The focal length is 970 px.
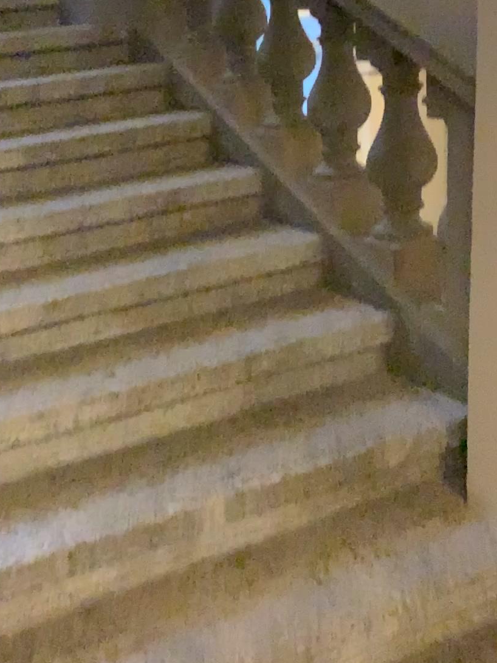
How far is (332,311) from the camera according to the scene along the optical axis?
267cm

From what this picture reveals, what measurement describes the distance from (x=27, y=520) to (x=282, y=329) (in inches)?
34.3

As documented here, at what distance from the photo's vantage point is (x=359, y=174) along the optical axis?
8.95 ft

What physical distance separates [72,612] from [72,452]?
39cm

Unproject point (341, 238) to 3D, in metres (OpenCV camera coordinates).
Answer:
(0.26, -0.26, 2.77)

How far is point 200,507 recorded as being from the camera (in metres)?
2.05

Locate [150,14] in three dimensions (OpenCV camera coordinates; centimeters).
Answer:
(-36, -117, 360)

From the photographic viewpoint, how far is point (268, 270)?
275 cm

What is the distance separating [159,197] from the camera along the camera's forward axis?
9.90 ft

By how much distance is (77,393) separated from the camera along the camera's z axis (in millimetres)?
2252

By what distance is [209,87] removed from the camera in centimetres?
331

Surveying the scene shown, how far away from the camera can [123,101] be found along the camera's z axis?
340cm

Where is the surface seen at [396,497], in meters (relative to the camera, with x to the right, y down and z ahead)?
(0.35, 0.39, 2.31)

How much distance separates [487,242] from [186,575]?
0.93 m

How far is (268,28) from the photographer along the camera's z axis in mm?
2922
